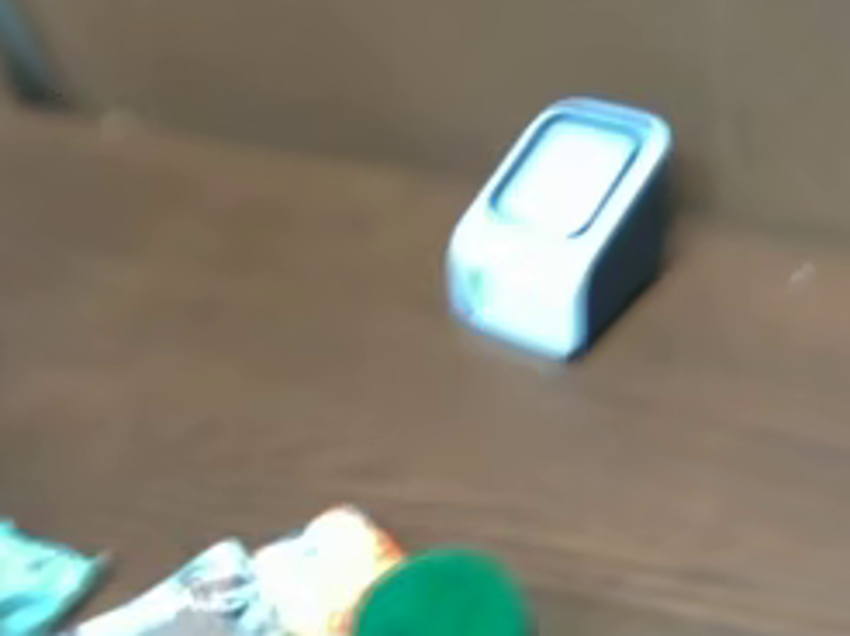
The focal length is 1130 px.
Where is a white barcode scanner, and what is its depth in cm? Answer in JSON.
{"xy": [558, 233], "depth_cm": 60.2}
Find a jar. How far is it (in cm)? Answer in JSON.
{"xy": [444, 620], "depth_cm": 39.9}
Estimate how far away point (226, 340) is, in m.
0.69
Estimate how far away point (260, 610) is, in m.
0.49
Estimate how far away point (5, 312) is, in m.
0.76
